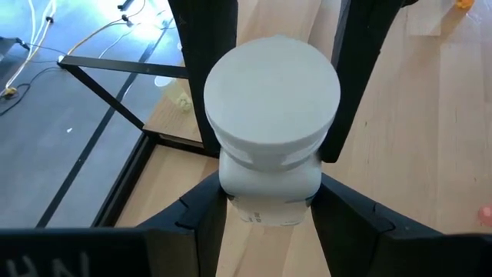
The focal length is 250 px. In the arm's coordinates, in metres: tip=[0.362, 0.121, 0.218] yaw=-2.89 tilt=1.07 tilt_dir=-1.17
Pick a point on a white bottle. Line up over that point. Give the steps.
White bottle: pixel (270, 131)
Going straight down, the gripper lands at: (270, 183)
Gap right in the image ~ 0.009 m
Gap up in the image ~ -0.013 m (as if seen from straight overhead; perspective puts the point's pixel above the landing spot)
Image right, in the arm's axes = (cos(yaw), sin(yaw)) = (cos(-2.89), sin(-2.89)) = (-0.969, -0.249)
Image up, in the arm's axes = (-sin(yaw), cos(yaw)) = (0.249, -0.969)
Move = gap right * image right + gap up * image up = 0.009 * (-0.969, -0.249) + (-0.013) * (0.249, -0.969) = (-0.012, 0.010) m
Goal = tip + move = (0.362, 0.121) + (-0.012, 0.010) = (0.350, 0.131) m
Distance to move = sqrt((-0.012)**2 + 0.010**2) = 0.016 m
Lined up before moving (within 0.02 m)? 0.016 < 0.02, so yes
